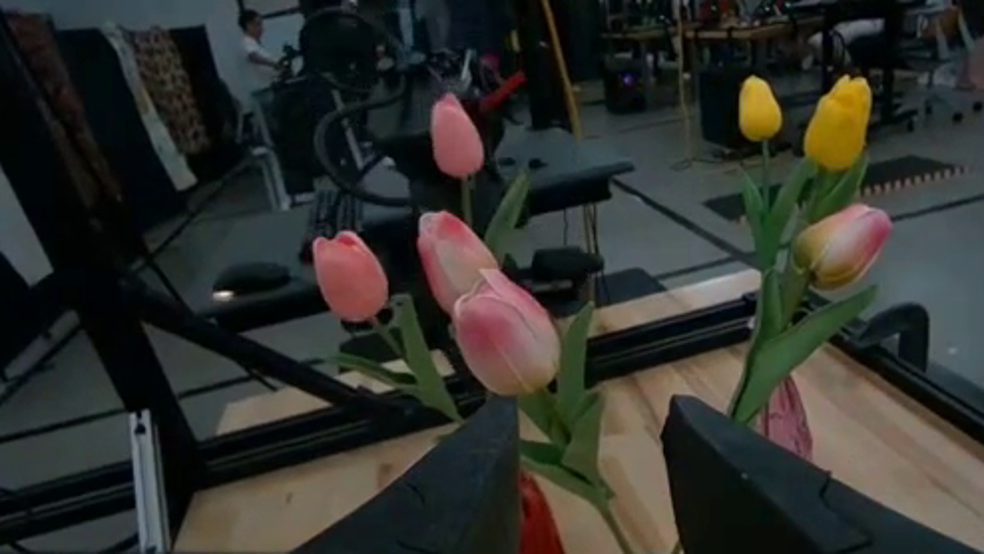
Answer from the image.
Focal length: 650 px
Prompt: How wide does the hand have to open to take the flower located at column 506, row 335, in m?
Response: ~0.041 metres

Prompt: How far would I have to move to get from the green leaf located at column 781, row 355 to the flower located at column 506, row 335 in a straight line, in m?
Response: ~0.163 metres

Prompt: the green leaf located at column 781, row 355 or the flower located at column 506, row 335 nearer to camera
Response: The flower

